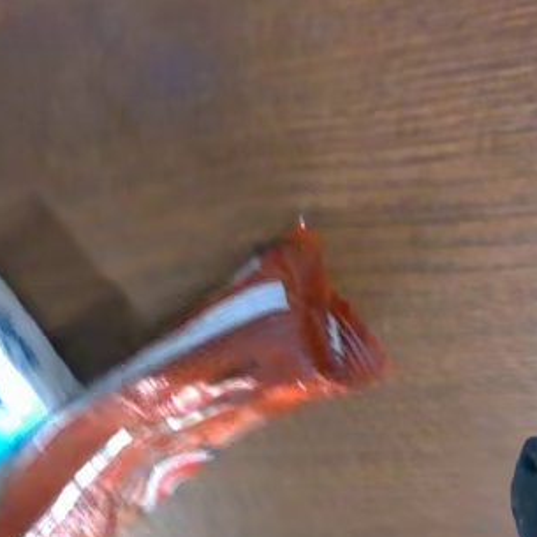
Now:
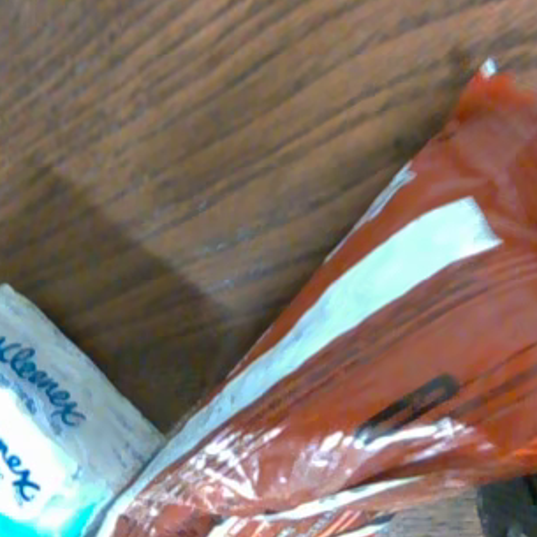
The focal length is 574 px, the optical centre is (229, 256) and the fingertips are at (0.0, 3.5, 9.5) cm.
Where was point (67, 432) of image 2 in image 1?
[29, 369]
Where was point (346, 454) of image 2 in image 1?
[201, 392]
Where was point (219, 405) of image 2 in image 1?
[134, 364]
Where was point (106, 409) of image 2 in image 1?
[50, 361]
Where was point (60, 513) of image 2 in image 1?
[10, 421]
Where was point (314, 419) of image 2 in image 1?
[190, 373]
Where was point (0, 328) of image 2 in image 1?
out of view
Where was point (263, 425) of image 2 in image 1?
[162, 374]
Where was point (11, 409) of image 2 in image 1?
out of view
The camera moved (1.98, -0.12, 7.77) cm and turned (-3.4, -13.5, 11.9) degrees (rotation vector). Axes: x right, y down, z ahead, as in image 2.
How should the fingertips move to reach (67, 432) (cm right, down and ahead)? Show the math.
In image 1: (29, 369)
Lens distortion: small
Without the rotation = (29, 369) rotated by (3.4, 13.5, -11.9) degrees = (194, 353)
Disparity in x = 194 − 67 = 127 px
Pixels from centre = 194 − 229 = -35 px
Depth = (focal length × move right − pixels from centre × move ahead) ÷ disparity = (574 × 1.98 − (-35) × 7.77) ÷ 127 = (1136.52 − (-271.95)) ÷ 127 = 1408.47 ÷ 127 = 11.1 cm
Right of the camera = (x − centre x) × depth ÷ focal length = (67 − 229) × 11.1 ÷ 574 = -3.1 cm
Down from the camera = (y − centre y) × depth ÷ focal length = (432 − 256) × 11.1 ÷ 574 = 3.4 cm
Offset = (right, down, depth) − fingertips = (-3.1, 3.4, 11.1) − (0.0, 3.5, 9.5) = (-3.1, -0.1, 1.6) cm
If I closed now, would that point be between the fingertips? maybe
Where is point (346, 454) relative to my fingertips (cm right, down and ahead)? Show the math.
In image 1: (201, 392)
Lens distortion: small
Without the rotation = (201, 392) rotated by (3.4, 13.5, -11.9) degrees = (362, 348)
Disparity in y = 348 − 454 = -106 px
Pixels from centre = 348 − 256 = 92 px
Depth = (focal length × move down − pixels from centre × move ahead) ÷ disparity = (574 × (-0.12) − 92 × 7.77) ÷ (-106) = (-68.88 − 714.84) ÷ (-106) = -783.72 ÷ (-106) = 7.4 cm
Right of the camera = (x − centre x) × depth ÷ focal length = (346 − 229) × 7.4 ÷ 574 = 1.5 cm
Down from the camera = (y − centre y) × depth ÷ focal length = (454 − 256) × 7.4 ÷ 574 = 2.6 cm
Offset = (right, down, depth) − fingertips = (1.5, 2.6, 7.4) − (0.0, 3.5, 9.5) = (1.5, -0.9, -2.1) cm
If I closed now, would that point be between the fingertips? maybe
